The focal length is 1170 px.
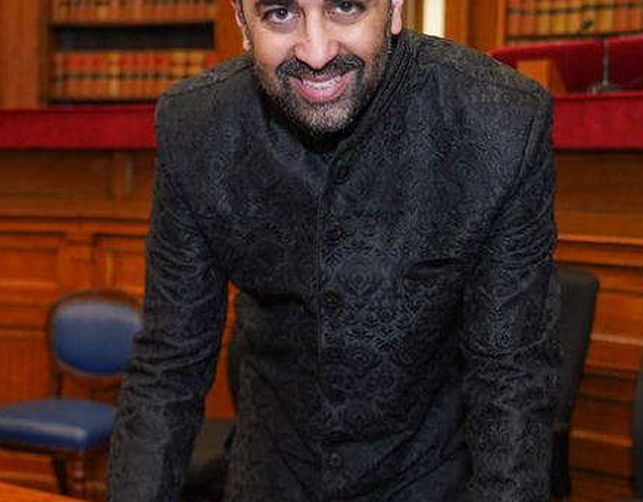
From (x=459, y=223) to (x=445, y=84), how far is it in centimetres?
17

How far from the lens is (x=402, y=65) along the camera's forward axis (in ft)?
4.46

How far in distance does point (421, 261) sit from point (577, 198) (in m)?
1.68

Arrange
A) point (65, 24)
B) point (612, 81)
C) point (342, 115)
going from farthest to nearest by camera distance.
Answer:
point (65, 24) > point (612, 81) > point (342, 115)

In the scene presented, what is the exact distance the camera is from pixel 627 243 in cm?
277

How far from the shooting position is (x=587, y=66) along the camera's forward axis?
358 centimetres

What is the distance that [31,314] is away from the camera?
4181 millimetres

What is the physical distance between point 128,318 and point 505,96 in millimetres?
2380

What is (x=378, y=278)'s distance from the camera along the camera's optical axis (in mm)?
1348

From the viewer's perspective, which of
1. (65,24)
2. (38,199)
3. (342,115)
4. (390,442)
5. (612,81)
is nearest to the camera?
(342,115)

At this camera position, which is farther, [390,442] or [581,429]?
[581,429]

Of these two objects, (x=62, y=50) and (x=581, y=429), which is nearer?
(x=581, y=429)

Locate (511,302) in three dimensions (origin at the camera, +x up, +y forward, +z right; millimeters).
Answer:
(-58, 1302, 212)

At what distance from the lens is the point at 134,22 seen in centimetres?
710

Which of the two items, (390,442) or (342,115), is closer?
(342,115)

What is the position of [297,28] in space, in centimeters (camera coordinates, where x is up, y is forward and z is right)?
(22, 116, -2)

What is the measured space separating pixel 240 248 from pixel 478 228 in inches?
11.3

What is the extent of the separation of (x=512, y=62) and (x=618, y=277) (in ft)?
3.39

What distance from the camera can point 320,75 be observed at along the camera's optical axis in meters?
1.18

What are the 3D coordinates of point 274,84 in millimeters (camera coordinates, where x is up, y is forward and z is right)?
(169, 1203, -48)

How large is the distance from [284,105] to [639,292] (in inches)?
69.1

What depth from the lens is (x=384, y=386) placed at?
1399 millimetres

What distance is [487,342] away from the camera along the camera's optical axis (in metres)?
1.30
